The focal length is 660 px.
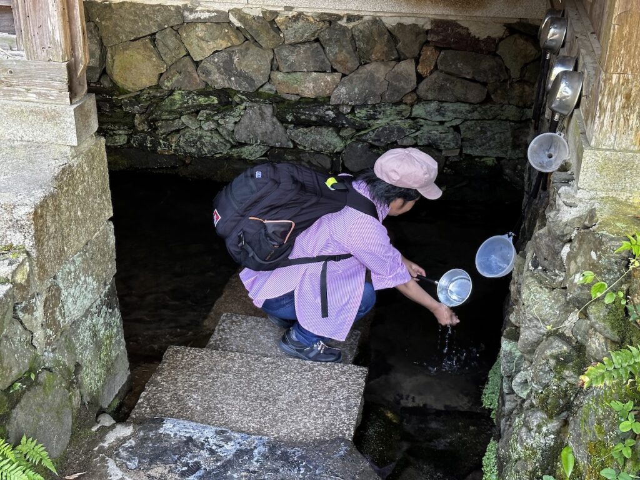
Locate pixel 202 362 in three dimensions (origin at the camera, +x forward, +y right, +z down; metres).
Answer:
(3.36, -0.60, 0.62)

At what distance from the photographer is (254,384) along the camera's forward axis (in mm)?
3227

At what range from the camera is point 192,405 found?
3.08 metres

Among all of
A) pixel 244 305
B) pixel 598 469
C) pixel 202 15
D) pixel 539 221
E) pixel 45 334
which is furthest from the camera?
pixel 202 15

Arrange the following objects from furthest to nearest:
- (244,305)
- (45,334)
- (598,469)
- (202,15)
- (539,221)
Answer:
(202,15) → (244,305) → (539,221) → (45,334) → (598,469)

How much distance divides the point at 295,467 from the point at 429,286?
238 cm

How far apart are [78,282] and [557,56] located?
303cm

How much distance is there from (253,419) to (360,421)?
75 cm

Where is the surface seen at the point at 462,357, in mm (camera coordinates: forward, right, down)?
(4148, 894, 737)

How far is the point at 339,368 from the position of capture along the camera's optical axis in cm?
334

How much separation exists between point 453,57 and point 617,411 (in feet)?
13.3

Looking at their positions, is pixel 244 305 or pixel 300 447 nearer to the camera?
pixel 300 447

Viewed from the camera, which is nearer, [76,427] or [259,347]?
[76,427]

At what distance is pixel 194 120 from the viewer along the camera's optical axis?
6148 millimetres

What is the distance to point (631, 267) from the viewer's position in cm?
222

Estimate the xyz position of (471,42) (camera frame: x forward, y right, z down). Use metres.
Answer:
(5.48, 1.26, -1.64)

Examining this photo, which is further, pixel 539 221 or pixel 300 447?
pixel 539 221

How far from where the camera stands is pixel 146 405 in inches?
121

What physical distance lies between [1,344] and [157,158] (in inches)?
168

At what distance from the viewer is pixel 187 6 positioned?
5.58 m

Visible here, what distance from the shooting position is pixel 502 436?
10.0 feet

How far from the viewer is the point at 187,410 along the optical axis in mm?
3051

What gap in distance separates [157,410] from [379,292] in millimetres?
2162
